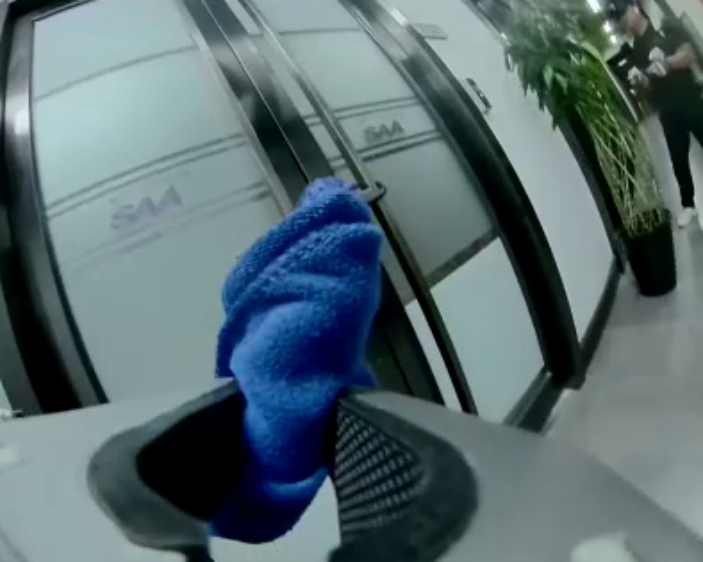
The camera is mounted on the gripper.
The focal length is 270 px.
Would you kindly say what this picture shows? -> The picture shows a gripper holding a blue cloth up to a frosted glass door in a hallway, with a potted plant and a person in the background.
Find the difference in distance from the camera, the spot at pixel (521, 100) versus the blue cloth at (295, 323). Roughly is fine. -> 1234 mm
Please report the distance between the lens and the spot at pixel (396, 364). Roughly is fine. -> 770 mm
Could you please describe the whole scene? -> A gripper with dark jaws holds a crumpled blue cloth in front of frosted glass doors with dark frames and a long handle. To the right, a tall green plant stands in a black pot against a white wall. Further back, a person in dark clothes and white shoes stands in the hallway.
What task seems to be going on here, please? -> The gripper seems to be wiping the glass door or its handle with a cloth.
